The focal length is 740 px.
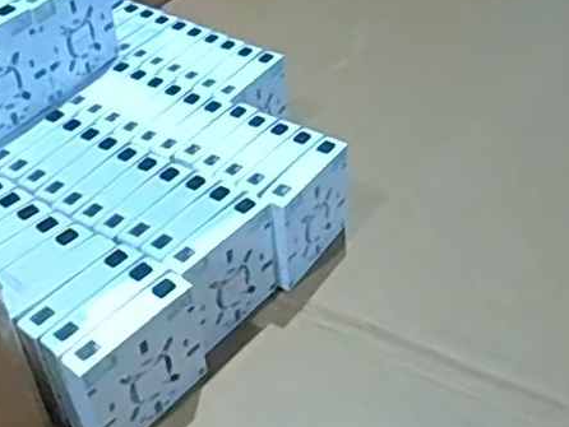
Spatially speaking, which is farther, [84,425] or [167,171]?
[167,171]

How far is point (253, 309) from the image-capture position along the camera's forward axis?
1.781ft

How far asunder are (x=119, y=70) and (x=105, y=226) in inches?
8.16

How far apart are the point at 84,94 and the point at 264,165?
0.187 metres

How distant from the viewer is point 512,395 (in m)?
0.484

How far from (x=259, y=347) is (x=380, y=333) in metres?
0.087

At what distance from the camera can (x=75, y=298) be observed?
0.447 meters

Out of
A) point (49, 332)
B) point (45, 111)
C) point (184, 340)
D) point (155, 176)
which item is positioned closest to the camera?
point (49, 332)

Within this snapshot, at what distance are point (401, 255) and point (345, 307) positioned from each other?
7.9cm

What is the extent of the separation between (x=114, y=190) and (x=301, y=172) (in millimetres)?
134

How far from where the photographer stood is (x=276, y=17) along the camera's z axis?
3.067ft

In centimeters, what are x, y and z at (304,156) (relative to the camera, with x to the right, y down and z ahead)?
(1.5, -4.3, 54.4)

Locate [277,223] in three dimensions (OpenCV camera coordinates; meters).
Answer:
(-0.005, 0.007, 0.517)

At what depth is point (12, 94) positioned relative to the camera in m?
0.568

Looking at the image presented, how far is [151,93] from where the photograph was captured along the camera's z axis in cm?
61.8

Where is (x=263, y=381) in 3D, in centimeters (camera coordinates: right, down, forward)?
(-1.4, 11.2, 50.3)

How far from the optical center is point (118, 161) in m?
0.552

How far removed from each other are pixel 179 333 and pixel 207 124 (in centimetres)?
18.9

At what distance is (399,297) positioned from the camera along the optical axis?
0.558 metres

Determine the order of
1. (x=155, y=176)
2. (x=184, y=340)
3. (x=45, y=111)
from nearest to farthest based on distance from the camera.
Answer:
(x=184, y=340)
(x=155, y=176)
(x=45, y=111)

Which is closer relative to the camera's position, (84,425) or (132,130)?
(84,425)

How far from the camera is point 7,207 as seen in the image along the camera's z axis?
1.682 feet
